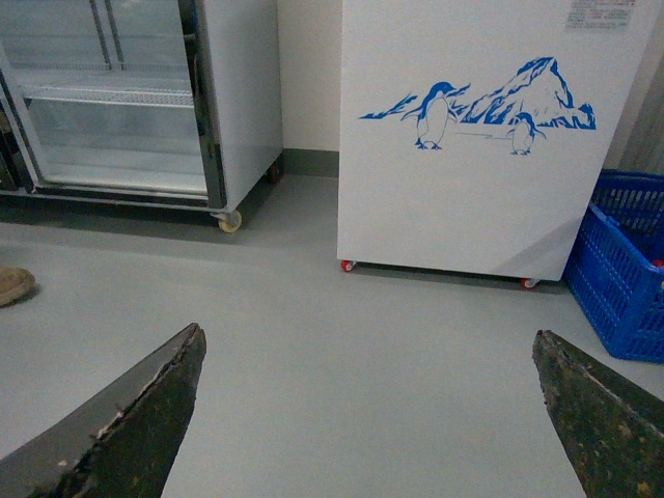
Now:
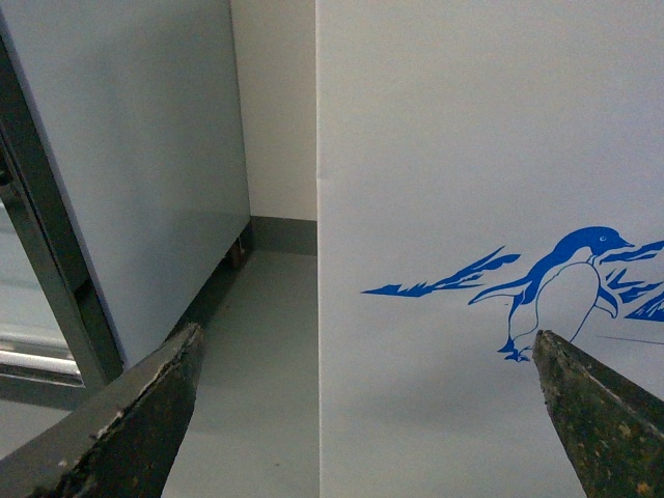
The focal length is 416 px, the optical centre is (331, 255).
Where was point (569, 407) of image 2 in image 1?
on the gripper
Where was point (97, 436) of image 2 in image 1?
on the gripper
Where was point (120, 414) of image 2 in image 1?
on the gripper
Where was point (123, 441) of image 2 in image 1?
on the gripper
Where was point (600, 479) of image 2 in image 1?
on the gripper
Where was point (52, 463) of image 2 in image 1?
on the gripper
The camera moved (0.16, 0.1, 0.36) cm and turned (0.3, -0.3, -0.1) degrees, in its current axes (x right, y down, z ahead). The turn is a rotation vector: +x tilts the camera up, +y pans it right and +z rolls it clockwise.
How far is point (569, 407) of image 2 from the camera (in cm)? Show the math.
Same point in image 1: it moves with the camera, so can't triangulate
Estimated depth ~ 8.5 cm
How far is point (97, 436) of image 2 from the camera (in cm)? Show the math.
Same point in image 1: it moves with the camera, so can't triangulate
Estimated depth ~ 6.3 cm
